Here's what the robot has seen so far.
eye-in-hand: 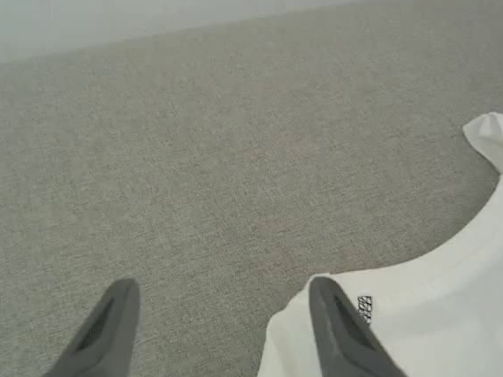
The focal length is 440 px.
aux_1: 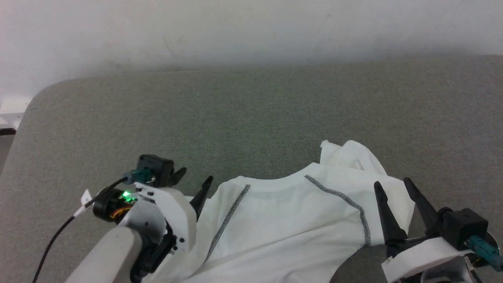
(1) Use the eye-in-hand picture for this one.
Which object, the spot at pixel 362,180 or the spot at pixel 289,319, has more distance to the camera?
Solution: Of the spot at pixel 362,180 and the spot at pixel 289,319, the one sitting further away is the spot at pixel 362,180.
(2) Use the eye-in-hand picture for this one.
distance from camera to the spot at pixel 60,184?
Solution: The distance from the camera to the spot at pixel 60,184 is 25.0 cm.
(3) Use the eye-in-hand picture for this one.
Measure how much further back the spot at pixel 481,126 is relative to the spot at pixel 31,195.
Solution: Behind the spot at pixel 31,195, at a greater camera distance, sits the spot at pixel 481,126, by 5.2 cm.
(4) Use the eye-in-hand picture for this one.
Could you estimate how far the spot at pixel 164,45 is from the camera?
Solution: The distance from the camera to the spot at pixel 164,45 is 37.1 cm.
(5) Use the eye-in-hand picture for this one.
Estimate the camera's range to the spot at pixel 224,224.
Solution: The spot at pixel 224,224 lies at roughly 23.8 cm from the camera.
